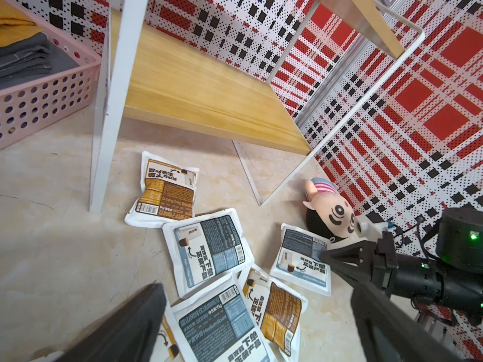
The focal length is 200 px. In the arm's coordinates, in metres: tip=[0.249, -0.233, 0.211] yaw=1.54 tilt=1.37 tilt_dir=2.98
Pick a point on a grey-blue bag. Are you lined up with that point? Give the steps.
Grey-blue bag: at (222, 329)
Where the gripper would land if it went straight down: below the picture
Gap right in the picture ≈ 0.067 m
Gap up in the picture ≈ 0.038 m
Picture right, in the arm's axes = (cos(yaw), sin(yaw)) = (cos(1.54), sin(1.54)) = (0.031, 1.000)
Picture up, in the arm's axes = (-sin(yaw), cos(yaw)) = (-1.000, 0.031)
Move = gap right × picture right + gap up × picture up = 0.067 × (0.031, 1.000) + 0.038 × (-1.000, 0.031) = (-0.036, 0.068) m
Goal = tip + move = (0.249, -0.233) + (-0.036, 0.068) = (0.213, -0.165) m
Distance to move = √((-0.036)² + 0.068²) = 0.077 m
Lined up (within 0.02 m)? 0.077 ≥ 0.02, so no
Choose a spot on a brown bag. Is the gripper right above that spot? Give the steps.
Brown bag: at (275, 310)
Where the gripper would land if it went straight down: below the picture
Gap right in the picture ≈ 0.142 m
Gap up in the picture ≈ 0.068 m
Picture right, in the arm's axes = (cos(yaw), sin(yaw)) = (cos(1.54), sin(1.54)) = (0.031, 1.000)
Picture up, in the arm's axes = (-sin(yaw), cos(yaw)) = (-1.000, 0.031)
Move = gap right × picture right + gap up × picture up = 0.142 × (0.031, 1.000) + 0.068 × (-1.000, 0.031) = (-0.064, 0.144) m
Goal = tip + move = (0.249, -0.233) + (-0.064, 0.144) = (0.185, -0.089) m
Distance to move = √((-0.064)² + 0.144²) = 0.158 m
Lined up (within 0.02 m)? 0.158 ≥ 0.02, so no
